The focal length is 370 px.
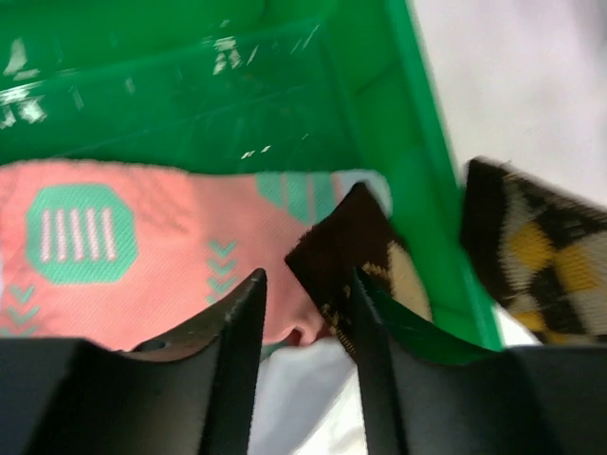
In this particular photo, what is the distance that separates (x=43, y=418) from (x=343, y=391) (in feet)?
0.454

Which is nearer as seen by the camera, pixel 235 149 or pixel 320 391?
pixel 320 391

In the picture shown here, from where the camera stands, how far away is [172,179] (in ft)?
0.568

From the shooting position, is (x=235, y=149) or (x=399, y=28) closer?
(x=399, y=28)

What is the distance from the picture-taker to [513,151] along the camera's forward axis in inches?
9.85

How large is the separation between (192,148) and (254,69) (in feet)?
0.177

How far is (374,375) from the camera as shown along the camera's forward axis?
3.70 inches

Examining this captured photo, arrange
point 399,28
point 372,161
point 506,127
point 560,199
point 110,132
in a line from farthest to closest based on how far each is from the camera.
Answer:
point 506,127 → point 372,161 → point 110,132 → point 399,28 → point 560,199

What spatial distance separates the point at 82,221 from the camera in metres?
0.162

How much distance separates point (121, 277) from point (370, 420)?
0.124 metres

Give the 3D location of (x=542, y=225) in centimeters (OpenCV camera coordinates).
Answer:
(7.9, -0.1, 12.5)

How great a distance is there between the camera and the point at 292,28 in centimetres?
19.9

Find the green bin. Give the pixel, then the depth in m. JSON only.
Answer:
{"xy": [417, 171], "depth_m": 0.179}

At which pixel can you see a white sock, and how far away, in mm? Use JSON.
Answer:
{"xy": [303, 398], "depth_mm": 161}

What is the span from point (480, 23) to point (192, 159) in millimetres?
203

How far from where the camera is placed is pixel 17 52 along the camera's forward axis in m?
0.147

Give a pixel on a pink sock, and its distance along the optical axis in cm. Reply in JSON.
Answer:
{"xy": [142, 246], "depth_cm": 16.7}

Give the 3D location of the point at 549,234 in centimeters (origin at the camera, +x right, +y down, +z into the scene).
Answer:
(8.1, 0.2, 12.4)

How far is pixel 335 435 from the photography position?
0.161 metres

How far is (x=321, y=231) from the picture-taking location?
147mm
